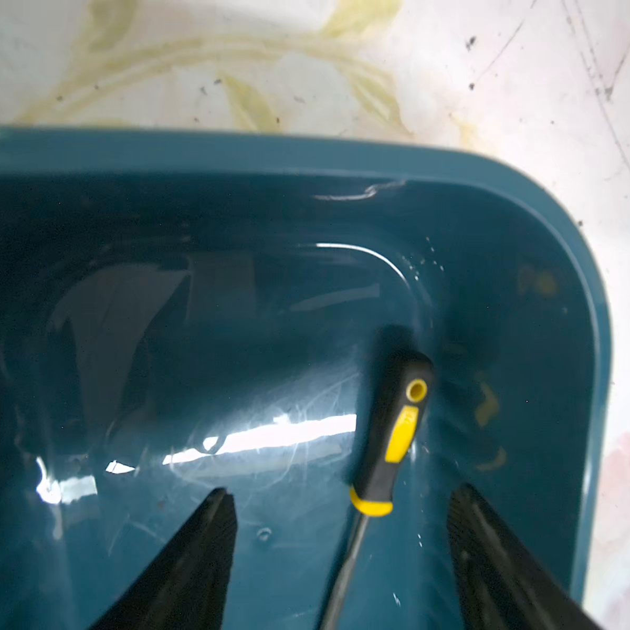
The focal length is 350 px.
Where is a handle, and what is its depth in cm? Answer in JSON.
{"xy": [403, 395], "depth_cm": 12.7}
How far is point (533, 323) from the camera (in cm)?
9.6
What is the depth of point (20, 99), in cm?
9.6
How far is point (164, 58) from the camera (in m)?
0.104
